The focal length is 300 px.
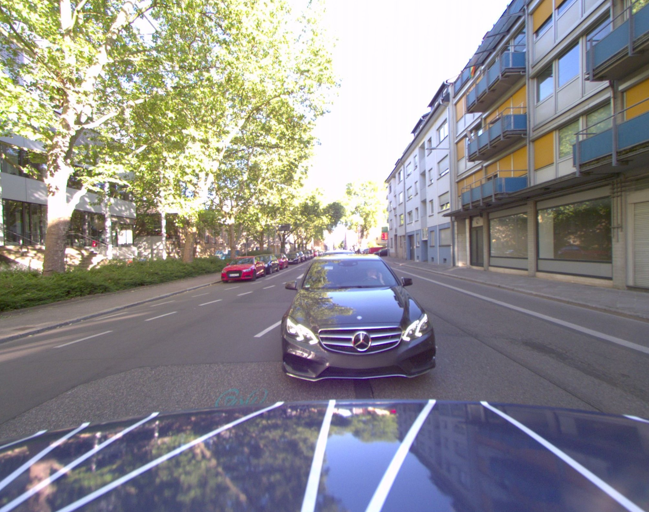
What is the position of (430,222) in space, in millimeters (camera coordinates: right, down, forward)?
(9754, -3054, 26635)

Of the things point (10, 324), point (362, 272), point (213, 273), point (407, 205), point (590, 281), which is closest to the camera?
point (362, 272)

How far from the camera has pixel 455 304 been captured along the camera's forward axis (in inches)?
340

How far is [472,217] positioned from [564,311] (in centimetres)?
1215

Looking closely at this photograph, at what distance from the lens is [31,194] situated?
2153 cm

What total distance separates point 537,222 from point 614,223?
3.80 m

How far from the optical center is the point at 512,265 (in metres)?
14.4

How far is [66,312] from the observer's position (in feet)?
29.8

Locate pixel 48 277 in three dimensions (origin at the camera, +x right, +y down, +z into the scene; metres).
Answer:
(-9.04, 0.70, 10.00)

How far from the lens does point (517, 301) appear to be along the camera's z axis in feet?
30.0

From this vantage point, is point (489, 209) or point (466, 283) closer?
point (466, 283)

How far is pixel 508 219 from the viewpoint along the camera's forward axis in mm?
15222

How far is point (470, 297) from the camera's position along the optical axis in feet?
32.5

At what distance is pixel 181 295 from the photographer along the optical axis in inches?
507

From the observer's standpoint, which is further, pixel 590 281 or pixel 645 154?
pixel 590 281

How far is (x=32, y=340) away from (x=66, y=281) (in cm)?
429

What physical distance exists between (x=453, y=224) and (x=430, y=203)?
6008 mm

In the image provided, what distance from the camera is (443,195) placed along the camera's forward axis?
23.5m

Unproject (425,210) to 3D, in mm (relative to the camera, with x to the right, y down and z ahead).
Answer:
(10362, -4632, 29673)

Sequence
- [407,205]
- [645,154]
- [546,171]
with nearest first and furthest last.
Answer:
[645,154] < [546,171] < [407,205]

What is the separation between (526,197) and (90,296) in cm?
1746

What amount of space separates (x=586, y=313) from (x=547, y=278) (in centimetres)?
542

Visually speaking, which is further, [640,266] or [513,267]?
[513,267]
